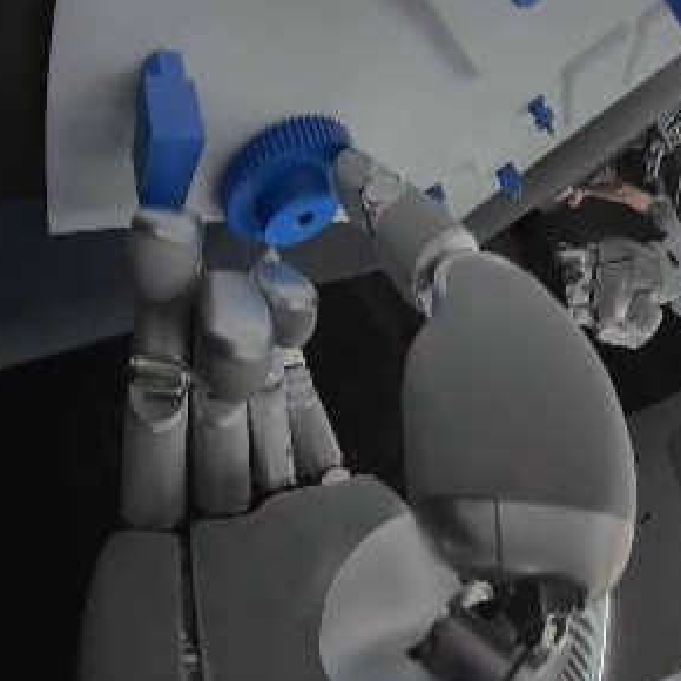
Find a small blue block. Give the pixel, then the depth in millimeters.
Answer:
[170,125], 54 millimeters

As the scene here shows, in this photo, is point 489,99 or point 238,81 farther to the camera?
point 489,99

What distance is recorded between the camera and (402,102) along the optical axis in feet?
0.393

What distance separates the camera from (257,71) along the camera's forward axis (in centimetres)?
7.7

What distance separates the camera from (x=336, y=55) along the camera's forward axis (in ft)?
0.275

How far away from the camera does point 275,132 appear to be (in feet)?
0.328

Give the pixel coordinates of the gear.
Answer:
(285,179)

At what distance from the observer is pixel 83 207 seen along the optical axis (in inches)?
3.38

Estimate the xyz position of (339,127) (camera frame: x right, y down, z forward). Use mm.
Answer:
(-1, -67, 113)

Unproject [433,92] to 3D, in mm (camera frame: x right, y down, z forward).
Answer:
(42, -89, 121)

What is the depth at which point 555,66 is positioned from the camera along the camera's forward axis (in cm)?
12.8

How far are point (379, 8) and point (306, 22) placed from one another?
0.023m

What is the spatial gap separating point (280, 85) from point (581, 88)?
8.21 inches

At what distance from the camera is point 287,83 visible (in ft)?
0.284

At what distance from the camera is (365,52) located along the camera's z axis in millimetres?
87

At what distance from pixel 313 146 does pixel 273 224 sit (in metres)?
0.029

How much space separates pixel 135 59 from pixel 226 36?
0.079 ft

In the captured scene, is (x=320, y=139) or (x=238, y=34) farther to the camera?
(x=320, y=139)

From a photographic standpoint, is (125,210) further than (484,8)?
Yes
